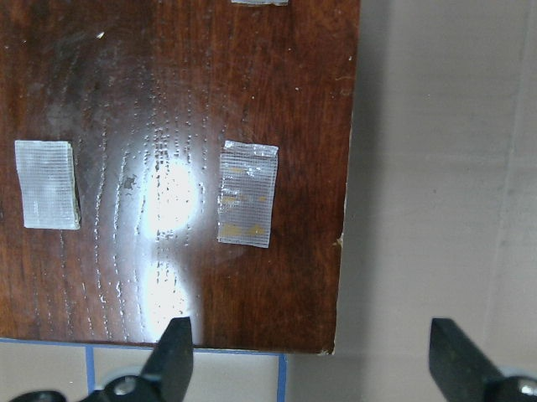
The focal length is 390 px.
tape patches (x, y) = x=248, y=205
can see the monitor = No
